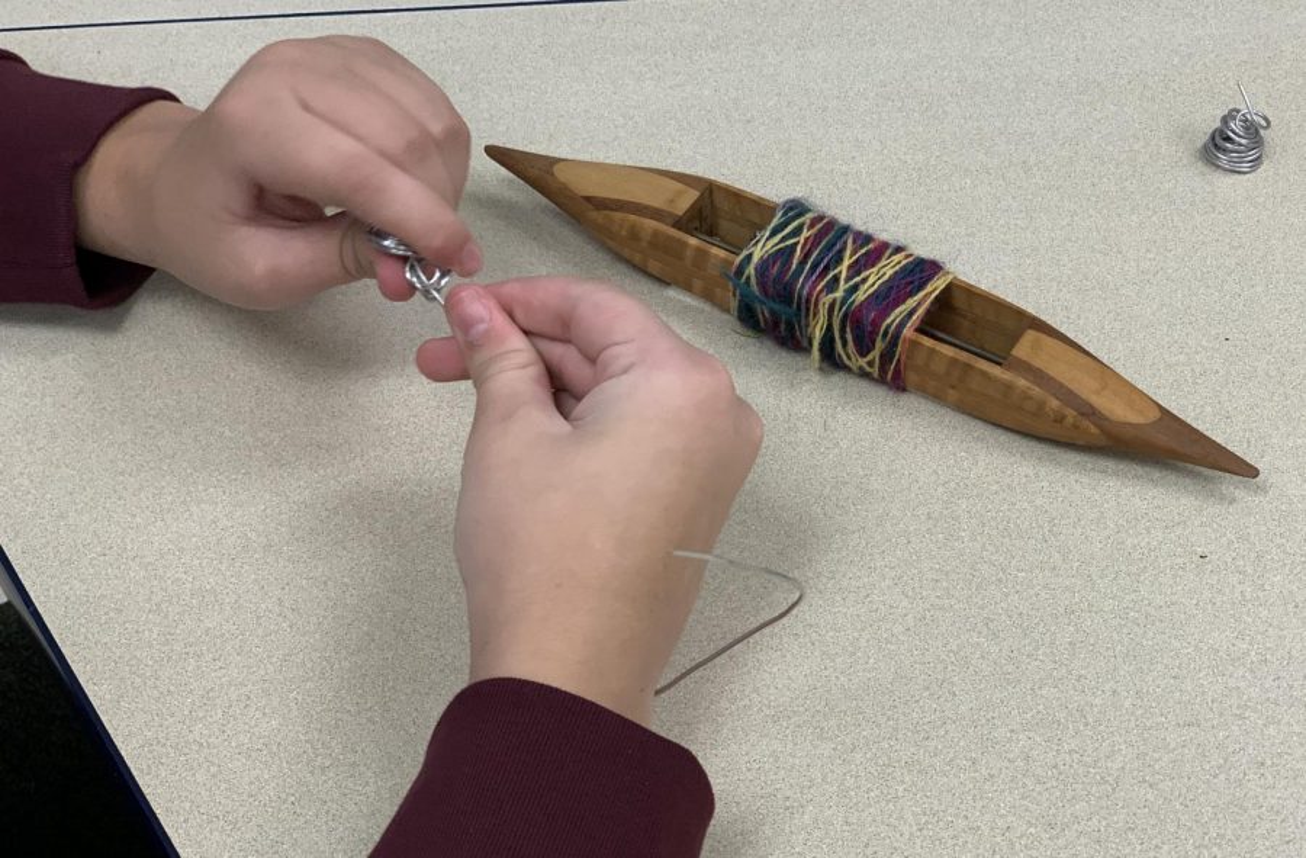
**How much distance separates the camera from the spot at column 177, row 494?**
Depth: 0.707 m.

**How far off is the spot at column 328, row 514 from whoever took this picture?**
It's 0.701 m away.

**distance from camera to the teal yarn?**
I'd say 0.716 m.

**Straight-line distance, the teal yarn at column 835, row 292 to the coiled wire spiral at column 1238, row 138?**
I get 0.212 m.

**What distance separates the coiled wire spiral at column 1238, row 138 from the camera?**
The depth is 0.800 m.

